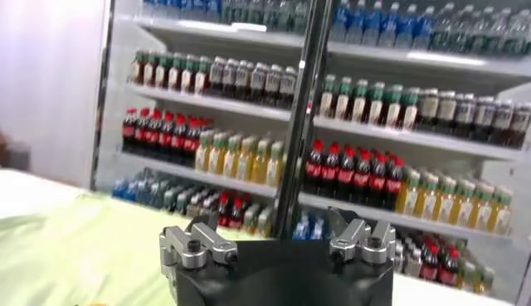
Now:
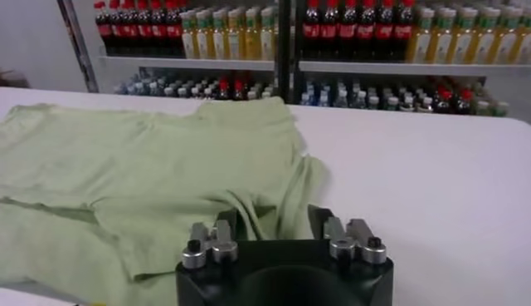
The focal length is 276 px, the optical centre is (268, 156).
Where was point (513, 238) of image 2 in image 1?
out of view
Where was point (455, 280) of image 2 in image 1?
out of view
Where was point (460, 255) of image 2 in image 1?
out of view
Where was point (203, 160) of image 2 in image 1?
hidden
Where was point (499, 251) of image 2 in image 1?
out of view
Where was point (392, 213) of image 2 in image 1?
out of view
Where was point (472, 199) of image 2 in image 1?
out of view
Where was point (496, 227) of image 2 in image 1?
out of view
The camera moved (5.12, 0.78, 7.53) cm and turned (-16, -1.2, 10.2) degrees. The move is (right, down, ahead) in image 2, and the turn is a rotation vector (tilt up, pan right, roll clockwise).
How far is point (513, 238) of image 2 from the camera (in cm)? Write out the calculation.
Same point in image 1: out of view, so can't triangulate
Estimated depth ≈ 25.7 cm
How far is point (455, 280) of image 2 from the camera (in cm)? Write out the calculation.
Same point in image 1: out of view, so can't triangulate
Estimated depth ≈ 22.2 cm
